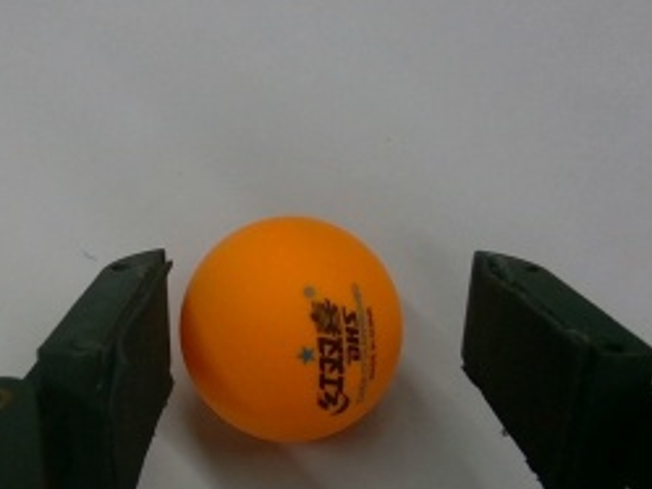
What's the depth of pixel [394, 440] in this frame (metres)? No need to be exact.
0.12 metres.
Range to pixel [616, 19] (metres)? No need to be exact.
0.19 metres.
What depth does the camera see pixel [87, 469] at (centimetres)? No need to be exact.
6 centimetres.
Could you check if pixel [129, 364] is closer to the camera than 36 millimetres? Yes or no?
No.
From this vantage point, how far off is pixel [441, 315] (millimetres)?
131 millimetres.
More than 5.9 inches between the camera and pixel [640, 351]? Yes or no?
No.
